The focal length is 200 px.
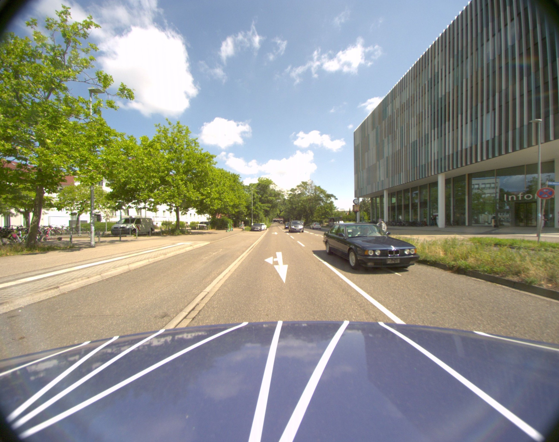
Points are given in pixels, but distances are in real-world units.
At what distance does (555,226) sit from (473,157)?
11.4m

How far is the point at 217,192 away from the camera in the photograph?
954 inches

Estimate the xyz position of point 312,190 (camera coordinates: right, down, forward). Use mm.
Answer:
(12127, -12395, 74198)

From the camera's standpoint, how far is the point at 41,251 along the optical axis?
368 inches

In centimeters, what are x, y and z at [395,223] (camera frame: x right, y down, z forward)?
(2318, 8, 3964)

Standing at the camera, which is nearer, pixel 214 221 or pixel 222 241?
pixel 222 241

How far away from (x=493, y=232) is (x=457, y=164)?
424 inches

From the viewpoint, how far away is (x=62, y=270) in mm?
5983

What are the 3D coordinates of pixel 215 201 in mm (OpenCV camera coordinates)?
(-7384, -2467, 22201)

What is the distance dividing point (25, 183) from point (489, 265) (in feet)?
56.3

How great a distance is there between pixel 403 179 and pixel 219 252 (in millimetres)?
38344

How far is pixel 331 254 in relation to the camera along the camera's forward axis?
9.28 metres

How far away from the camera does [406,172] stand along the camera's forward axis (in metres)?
35.6

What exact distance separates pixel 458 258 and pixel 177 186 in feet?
65.8

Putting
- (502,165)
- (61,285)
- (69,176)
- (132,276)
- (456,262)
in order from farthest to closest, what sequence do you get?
1. (502,165)
2. (69,176)
3. (132,276)
4. (456,262)
5. (61,285)

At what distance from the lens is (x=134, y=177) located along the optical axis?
16972mm

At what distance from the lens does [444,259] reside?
6.10 metres

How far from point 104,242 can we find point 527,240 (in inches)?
1192

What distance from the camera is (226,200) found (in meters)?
22.7

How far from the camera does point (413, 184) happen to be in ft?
124

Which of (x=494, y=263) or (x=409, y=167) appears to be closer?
(x=494, y=263)

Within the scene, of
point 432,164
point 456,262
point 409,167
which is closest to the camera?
point 456,262

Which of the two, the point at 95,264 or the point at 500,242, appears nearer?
the point at 95,264
